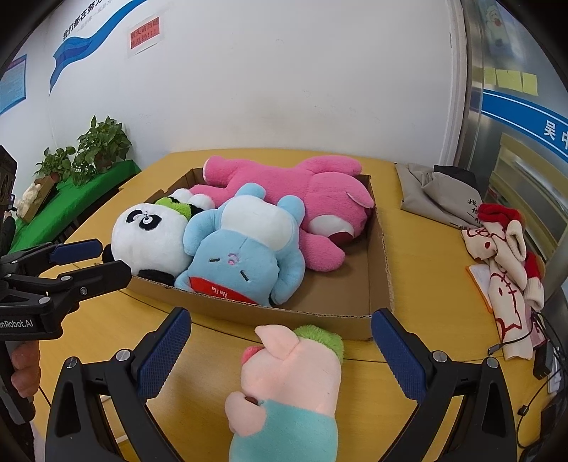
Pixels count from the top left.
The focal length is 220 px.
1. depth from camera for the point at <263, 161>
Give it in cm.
Approx. 74.8 cm
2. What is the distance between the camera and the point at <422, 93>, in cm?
Approx. 54.2 cm
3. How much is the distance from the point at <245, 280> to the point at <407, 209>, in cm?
Approx. 45.1 cm
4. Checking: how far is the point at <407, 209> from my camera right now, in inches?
Approx. 19.1 in
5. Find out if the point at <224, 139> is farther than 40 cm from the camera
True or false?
True
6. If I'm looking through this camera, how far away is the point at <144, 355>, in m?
Approx. 0.066 m
